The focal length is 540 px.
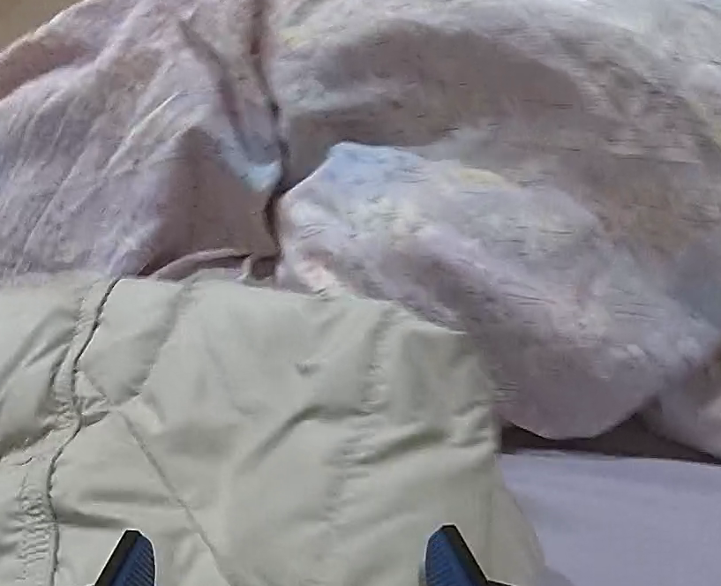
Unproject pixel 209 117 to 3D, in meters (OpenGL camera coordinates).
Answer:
(-0.087, 0.109, -0.311)

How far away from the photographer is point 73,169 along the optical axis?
0.321m

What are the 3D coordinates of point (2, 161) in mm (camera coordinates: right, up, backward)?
(-249, 108, -323)

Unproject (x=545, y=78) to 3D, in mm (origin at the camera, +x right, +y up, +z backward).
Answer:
(93, 110, -247)

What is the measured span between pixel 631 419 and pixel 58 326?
31.0 cm

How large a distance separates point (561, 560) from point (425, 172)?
0.205m

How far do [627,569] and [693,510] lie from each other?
0.198 feet

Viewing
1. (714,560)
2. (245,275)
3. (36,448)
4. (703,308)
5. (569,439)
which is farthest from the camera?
(245,275)

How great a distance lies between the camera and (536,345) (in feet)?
0.853

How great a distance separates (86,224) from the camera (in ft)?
1.043

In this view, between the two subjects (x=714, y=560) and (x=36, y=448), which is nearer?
(x=36, y=448)

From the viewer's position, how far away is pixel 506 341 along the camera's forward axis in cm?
26.5

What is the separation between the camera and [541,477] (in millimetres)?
271

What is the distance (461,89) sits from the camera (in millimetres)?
274

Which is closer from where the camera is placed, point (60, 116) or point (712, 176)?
point (712, 176)

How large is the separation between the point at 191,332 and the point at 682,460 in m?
0.274

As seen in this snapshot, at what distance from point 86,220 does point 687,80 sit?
0.353 meters

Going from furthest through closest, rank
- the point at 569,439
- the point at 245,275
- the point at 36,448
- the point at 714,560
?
the point at 245,275, the point at 569,439, the point at 714,560, the point at 36,448

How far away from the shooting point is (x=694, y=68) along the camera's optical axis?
220mm

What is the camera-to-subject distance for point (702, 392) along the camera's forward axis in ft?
0.837

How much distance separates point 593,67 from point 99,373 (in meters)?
0.254

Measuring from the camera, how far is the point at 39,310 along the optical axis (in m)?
0.188

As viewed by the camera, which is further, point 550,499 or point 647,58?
point 550,499
